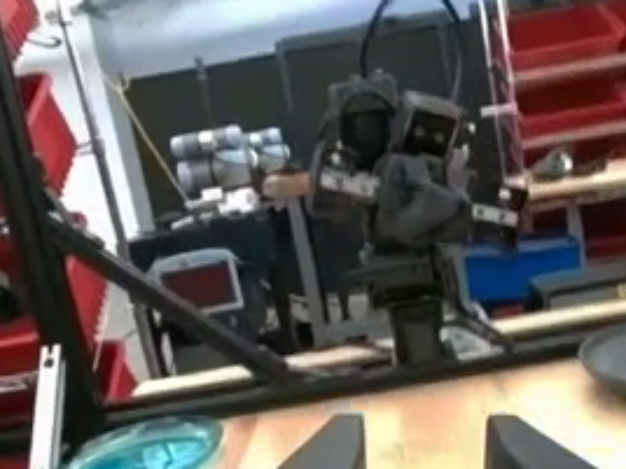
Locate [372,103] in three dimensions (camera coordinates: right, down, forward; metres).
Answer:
(0.052, -0.109, 0.658)

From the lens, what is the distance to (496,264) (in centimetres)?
323.8

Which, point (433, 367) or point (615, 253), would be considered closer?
point (433, 367)

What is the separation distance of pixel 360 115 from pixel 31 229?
1.168ft

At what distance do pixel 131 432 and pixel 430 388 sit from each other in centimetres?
30.8

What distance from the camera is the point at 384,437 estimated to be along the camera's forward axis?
2.143ft

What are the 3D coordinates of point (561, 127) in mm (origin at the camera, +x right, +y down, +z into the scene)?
(1218, -519, 3711)

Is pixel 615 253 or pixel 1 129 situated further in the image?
pixel 615 253

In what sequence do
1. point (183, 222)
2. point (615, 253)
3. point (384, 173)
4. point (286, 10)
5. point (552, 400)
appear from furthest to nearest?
point (286, 10)
point (615, 253)
point (183, 222)
point (552, 400)
point (384, 173)

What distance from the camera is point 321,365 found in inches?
33.49

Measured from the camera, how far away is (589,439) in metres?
0.565

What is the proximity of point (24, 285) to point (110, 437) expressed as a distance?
0.179m

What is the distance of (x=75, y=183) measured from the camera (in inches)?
103.40

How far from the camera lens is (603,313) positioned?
32.52 inches

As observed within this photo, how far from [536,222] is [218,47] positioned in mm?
2617

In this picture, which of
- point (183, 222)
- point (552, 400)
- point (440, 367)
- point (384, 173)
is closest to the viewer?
point (384, 173)

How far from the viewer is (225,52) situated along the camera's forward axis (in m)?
5.212

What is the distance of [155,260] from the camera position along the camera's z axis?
3.138 m

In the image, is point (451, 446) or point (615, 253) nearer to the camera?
point (451, 446)

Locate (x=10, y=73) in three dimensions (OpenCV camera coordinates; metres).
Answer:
(-0.296, -0.156, 0.780)

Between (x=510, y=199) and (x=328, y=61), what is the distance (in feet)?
14.717

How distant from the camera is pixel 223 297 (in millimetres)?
3093

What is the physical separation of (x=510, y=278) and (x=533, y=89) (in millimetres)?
1153
